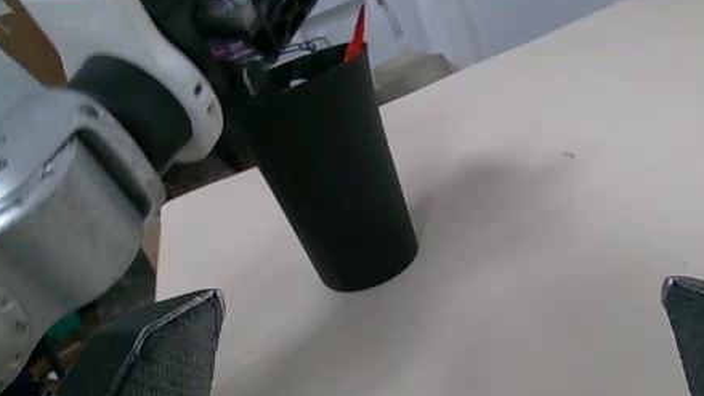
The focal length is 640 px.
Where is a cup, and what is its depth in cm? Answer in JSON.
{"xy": [332, 170], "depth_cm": 30.9}
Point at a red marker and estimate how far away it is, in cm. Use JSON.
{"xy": [356, 45], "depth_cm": 30.1}
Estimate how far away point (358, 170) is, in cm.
31.3
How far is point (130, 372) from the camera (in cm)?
6.9
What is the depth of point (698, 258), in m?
0.264
